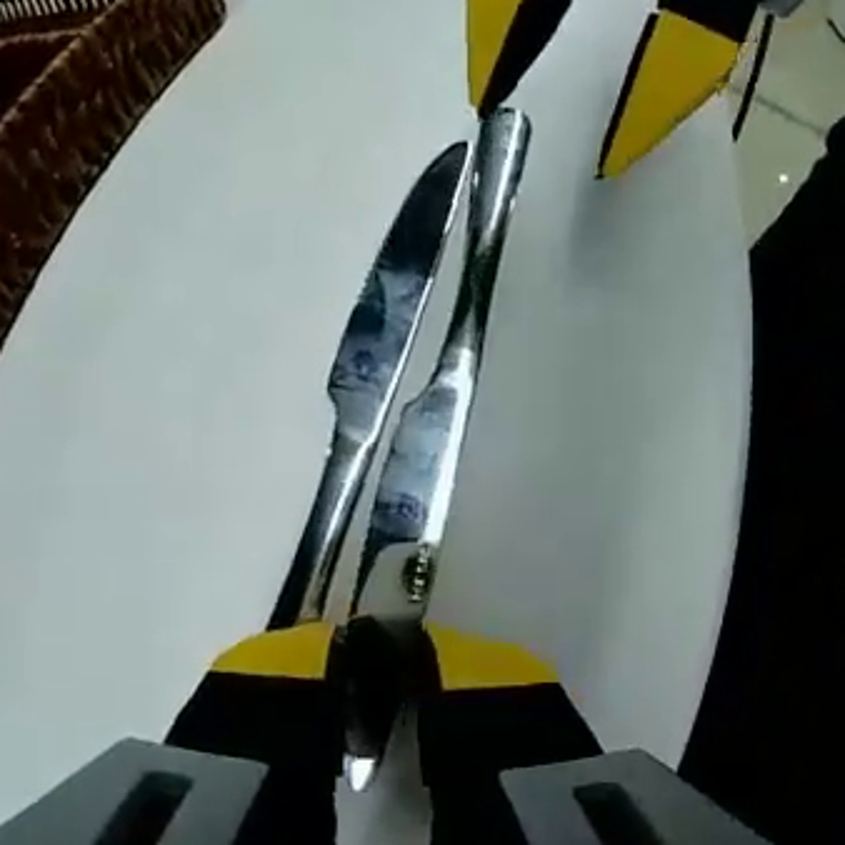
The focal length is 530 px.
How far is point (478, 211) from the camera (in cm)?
16.5
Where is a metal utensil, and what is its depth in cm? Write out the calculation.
Location: (376, 341)
Edges: (331, 373), (393, 394)
Size in pixels = √((393 - 331)² + (394 - 373)²) = 65 px
True size ≈ 1.8 cm
Depth = focal length × true size / size in pixels = 530 × 1.8 / 65 = 14.7 cm
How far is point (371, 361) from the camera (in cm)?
14.5
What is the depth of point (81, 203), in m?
0.17
